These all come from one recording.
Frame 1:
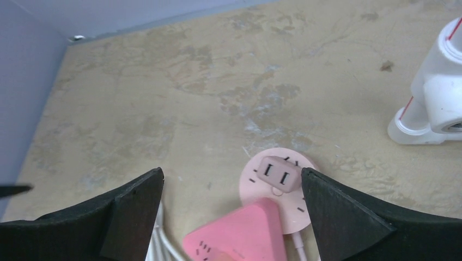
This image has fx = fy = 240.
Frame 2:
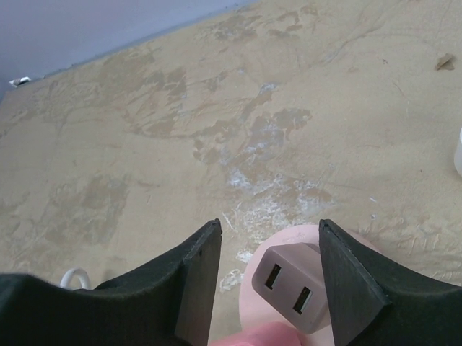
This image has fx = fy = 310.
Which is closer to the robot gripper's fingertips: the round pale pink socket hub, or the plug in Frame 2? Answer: plug
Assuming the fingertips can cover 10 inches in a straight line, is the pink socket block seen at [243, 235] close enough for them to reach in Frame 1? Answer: Yep
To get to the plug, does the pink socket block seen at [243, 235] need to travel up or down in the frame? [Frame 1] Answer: up
